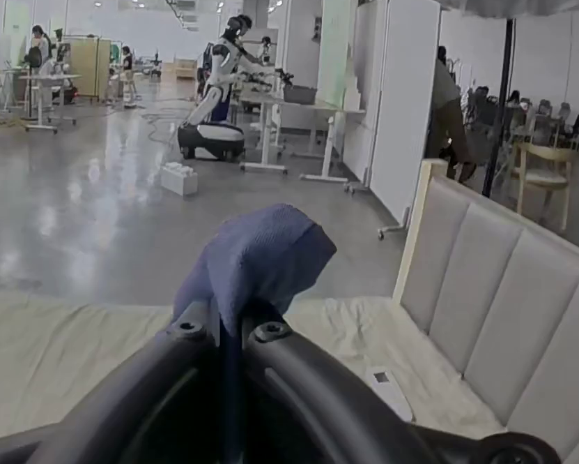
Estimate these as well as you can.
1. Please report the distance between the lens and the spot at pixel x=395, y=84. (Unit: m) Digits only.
2.89
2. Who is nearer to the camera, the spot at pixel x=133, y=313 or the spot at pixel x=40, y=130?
spot at pixel x=133, y=313
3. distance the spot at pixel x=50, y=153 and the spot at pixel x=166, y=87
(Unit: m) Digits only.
3.56
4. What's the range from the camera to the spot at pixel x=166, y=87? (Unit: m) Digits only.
6.65
